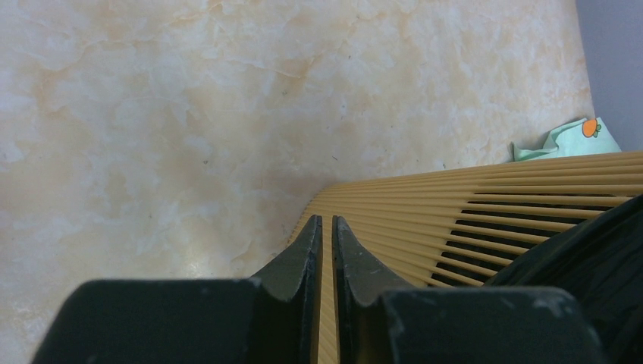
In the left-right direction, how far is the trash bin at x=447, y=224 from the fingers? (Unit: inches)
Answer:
right: 2.7
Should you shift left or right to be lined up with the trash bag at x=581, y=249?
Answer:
right
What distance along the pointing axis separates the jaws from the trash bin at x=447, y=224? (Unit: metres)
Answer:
0.019
